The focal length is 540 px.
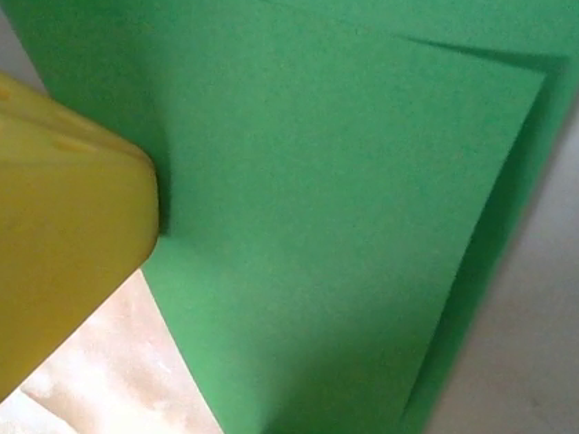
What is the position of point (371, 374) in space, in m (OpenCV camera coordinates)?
(0.012, 0.022, 0.076)

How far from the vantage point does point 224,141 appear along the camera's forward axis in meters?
0.08

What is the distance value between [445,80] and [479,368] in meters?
0.04

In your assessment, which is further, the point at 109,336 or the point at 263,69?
the point at 109,336

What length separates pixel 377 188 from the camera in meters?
0.07

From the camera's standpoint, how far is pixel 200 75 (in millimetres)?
77

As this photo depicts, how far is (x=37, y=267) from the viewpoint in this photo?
65 millimetres

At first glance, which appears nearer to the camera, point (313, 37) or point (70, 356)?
point (313, 37)

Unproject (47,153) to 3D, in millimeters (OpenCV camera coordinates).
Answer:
(-30, -8, 66)

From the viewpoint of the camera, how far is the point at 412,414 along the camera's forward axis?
2.95 inches

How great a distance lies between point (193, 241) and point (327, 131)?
0.03 metres

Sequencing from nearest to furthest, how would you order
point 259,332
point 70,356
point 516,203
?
point 516,203
point 259,332
point 70,356

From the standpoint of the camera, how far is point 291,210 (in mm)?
76

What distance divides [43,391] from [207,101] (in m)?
0.08

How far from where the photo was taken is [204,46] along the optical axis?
7.6 centimetres

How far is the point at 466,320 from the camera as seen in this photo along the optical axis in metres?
0.07

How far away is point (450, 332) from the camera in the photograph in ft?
0.23

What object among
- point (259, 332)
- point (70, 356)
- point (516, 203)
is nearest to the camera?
point (516, 203)

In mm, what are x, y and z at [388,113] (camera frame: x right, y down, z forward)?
(12, -12, 67)

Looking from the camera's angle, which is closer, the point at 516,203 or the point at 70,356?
the point at 516,203

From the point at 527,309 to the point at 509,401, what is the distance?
13 millimetres

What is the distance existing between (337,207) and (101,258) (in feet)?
0.11
